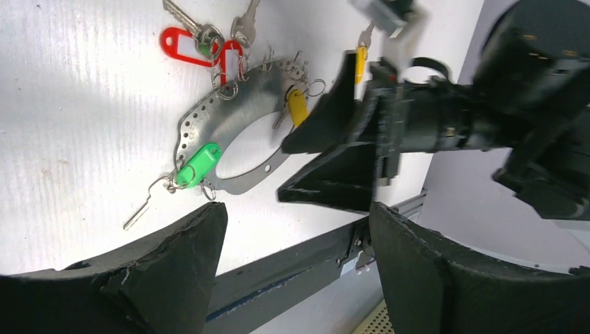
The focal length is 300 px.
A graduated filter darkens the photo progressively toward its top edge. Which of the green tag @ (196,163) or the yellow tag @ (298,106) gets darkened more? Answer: the yellow tag
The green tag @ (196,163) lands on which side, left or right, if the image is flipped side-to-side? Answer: right
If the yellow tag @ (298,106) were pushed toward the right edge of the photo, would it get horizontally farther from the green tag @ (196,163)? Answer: yes
